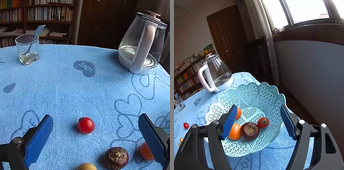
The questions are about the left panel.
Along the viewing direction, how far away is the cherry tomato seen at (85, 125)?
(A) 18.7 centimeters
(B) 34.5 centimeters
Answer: (A)
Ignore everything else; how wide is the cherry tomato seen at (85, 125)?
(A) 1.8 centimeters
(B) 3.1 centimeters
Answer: (B)
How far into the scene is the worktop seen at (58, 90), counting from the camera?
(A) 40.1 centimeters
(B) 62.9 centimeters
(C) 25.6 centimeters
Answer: (C)
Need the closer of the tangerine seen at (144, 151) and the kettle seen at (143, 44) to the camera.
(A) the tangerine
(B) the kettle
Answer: (A)
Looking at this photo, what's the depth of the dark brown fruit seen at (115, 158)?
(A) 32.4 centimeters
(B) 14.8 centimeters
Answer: (B)
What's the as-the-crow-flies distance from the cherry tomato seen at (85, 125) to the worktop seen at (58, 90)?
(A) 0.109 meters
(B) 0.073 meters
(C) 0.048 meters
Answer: (A)
